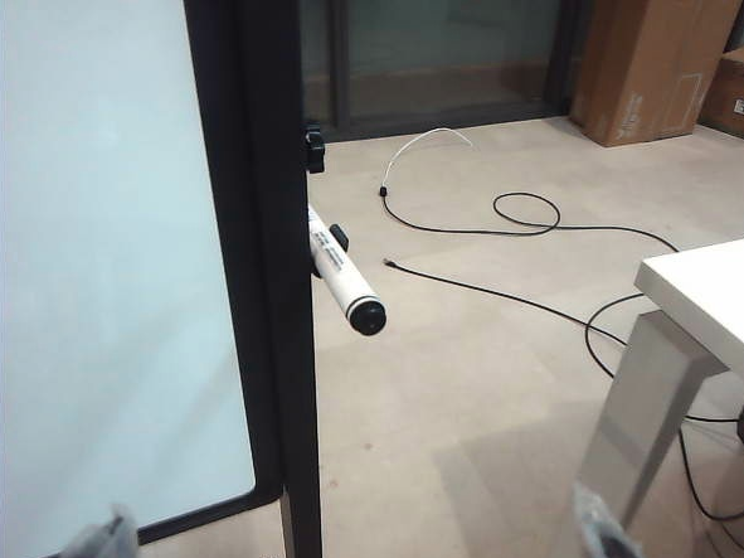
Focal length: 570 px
- How far from the tips of my gripper is the whiteboard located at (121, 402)? No need to be exact. Reply in plain English.
- The gap between the jaw tips and the whiteboard is about 22 cm.
